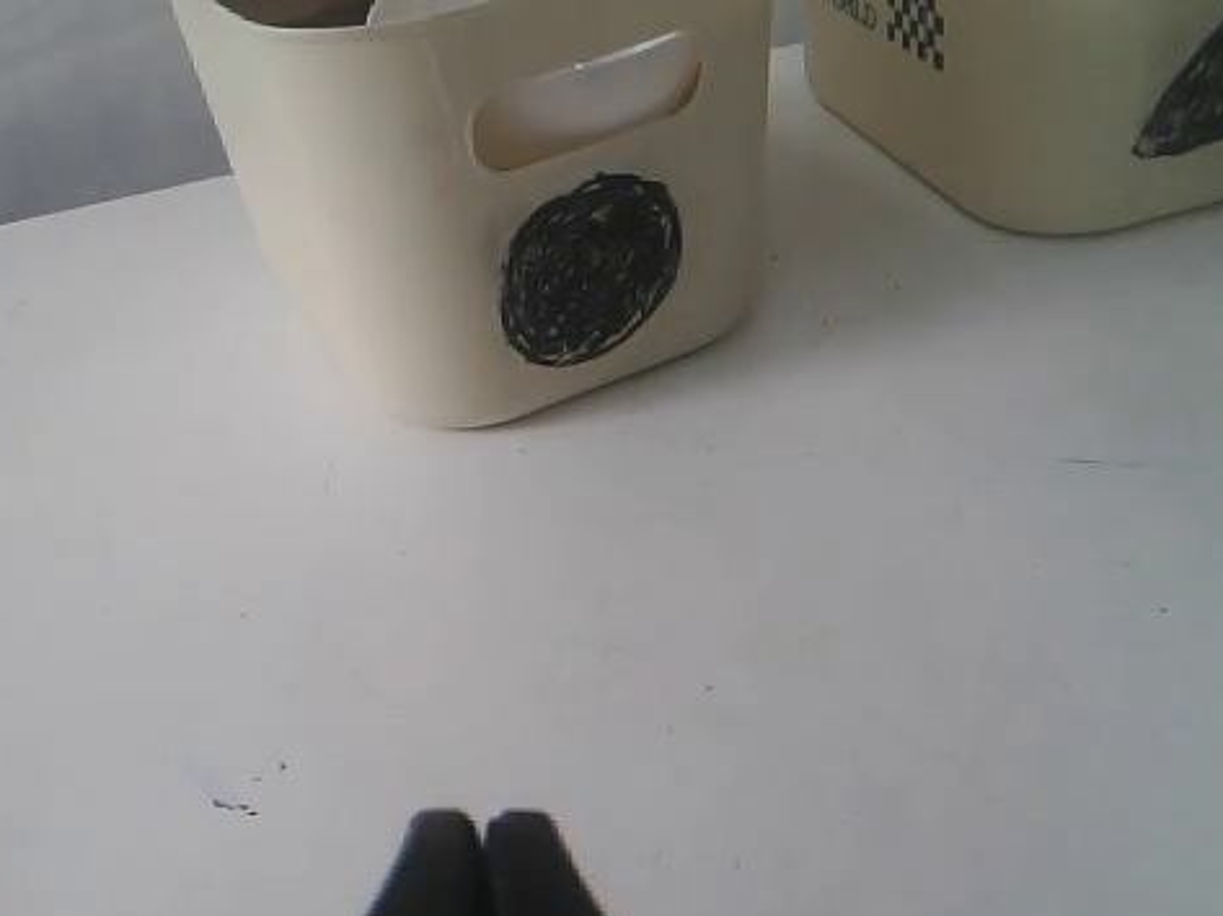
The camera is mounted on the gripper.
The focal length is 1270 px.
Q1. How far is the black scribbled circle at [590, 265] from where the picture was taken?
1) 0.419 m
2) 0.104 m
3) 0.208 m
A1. 1

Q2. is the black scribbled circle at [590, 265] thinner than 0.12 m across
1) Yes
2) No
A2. 1

